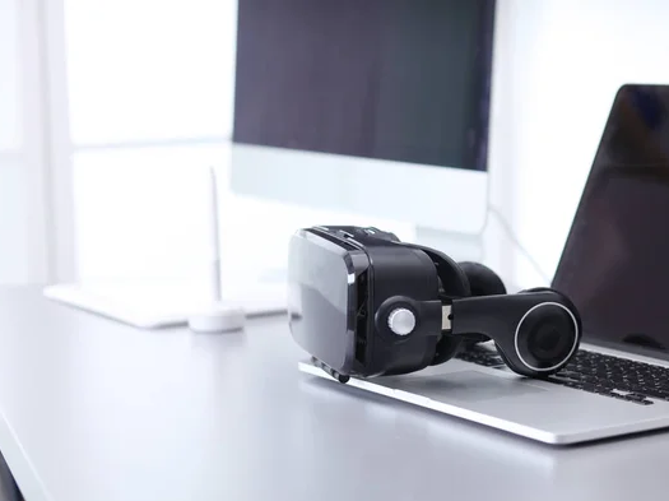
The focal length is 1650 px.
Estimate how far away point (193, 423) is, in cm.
134.2
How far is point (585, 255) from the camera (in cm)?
169.1
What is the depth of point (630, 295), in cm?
162.2
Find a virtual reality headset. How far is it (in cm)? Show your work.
Pixel: (413, 307)
Opposite edges: (288, 284), (579, 335)
Size in the image = √((579 − 288)² + (335 − 284)²) = 295 px
Physical size ≈ 25.0 cm
Depth = focal length × physical size ÷ size in the image = 1650 × 25.0 ÷ 295 = 139.8 cm
